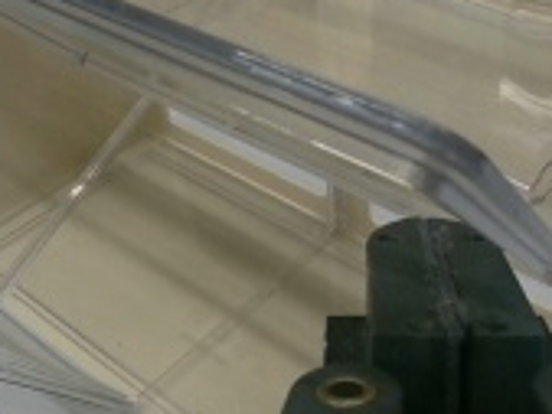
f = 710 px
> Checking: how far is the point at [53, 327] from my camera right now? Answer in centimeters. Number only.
29.8
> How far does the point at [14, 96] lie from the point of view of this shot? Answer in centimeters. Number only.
32.6
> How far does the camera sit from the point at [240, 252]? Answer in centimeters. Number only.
31.8
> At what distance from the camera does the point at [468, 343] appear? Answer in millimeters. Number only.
78
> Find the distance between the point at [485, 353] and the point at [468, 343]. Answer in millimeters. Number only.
2
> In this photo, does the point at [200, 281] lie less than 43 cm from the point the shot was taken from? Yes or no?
Yes.
